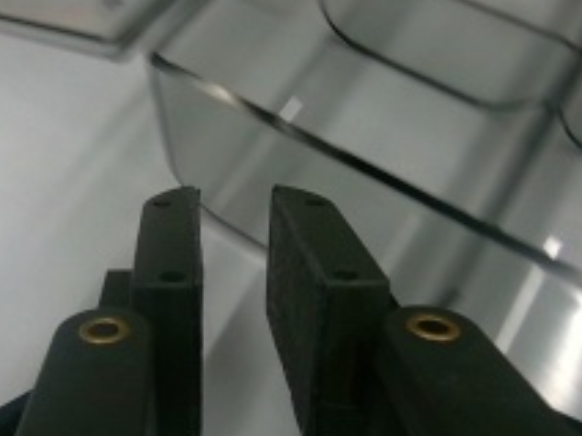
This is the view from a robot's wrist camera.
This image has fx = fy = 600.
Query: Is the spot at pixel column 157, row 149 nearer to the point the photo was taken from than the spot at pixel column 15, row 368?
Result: No.
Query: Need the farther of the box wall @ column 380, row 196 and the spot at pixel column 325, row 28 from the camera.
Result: Looks like the spot at pixel column 325, row 28.
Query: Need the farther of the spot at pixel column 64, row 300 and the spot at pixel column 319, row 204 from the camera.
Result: The spot at pixel column 64, row 300 is further.
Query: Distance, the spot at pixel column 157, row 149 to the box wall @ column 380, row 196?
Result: About 5.3 cm, straight-line.
